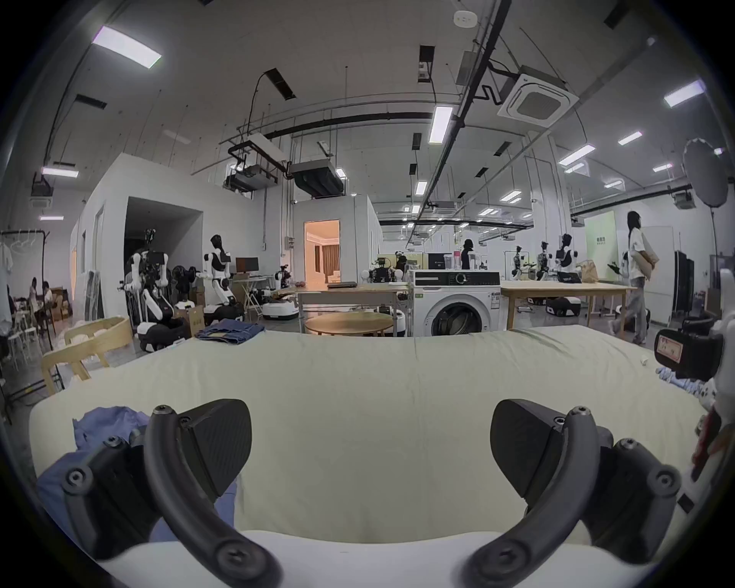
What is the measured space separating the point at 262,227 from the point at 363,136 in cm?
425.2

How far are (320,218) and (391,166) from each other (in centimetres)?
408.4

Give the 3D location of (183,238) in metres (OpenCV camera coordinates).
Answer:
(-4.298, -1.316, 3.806)

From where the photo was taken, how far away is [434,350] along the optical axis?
743 mm

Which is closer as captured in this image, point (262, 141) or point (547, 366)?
point (547, 366)

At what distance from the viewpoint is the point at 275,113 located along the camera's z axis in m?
3.824

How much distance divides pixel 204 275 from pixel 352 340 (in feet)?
10.955

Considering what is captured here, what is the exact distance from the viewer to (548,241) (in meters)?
4.745

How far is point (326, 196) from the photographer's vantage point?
20.202 ft

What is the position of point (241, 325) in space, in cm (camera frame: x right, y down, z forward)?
(-60.8, 15.2, 93.5)

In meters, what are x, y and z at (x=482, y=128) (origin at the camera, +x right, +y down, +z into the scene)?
(3.498, -5.066, 4.747)

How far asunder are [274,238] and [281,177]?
1.880 m

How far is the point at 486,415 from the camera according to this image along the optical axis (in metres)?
0.351

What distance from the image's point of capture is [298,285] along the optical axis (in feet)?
5.950

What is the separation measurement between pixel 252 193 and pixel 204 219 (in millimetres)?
2197

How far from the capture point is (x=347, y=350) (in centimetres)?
77.8

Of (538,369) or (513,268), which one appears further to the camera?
(513,268)

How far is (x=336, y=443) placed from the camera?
1.012ft

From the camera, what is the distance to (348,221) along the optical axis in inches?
244.46

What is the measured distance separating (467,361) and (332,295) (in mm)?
1074

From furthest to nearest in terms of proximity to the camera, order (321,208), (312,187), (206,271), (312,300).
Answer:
(321,208) → (312,187) → (206,271) → (312,300)

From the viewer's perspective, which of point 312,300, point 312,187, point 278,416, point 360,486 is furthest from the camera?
point 312,187

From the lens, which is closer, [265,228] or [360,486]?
[360,486]
